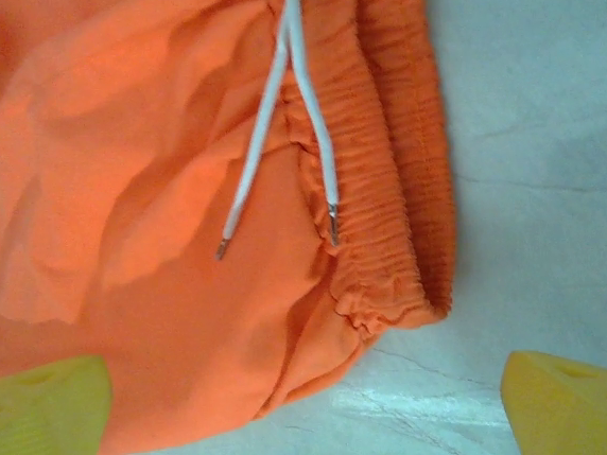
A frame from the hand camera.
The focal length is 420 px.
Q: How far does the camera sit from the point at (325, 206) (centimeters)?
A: The depth is 17.0cm.
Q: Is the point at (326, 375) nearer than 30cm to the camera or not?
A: Yes
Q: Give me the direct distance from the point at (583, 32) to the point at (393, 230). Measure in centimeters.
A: Approximately 9.1cm.
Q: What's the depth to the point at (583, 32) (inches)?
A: The depth is 5.4in.
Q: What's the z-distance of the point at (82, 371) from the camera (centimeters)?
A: Around 8.4cm.
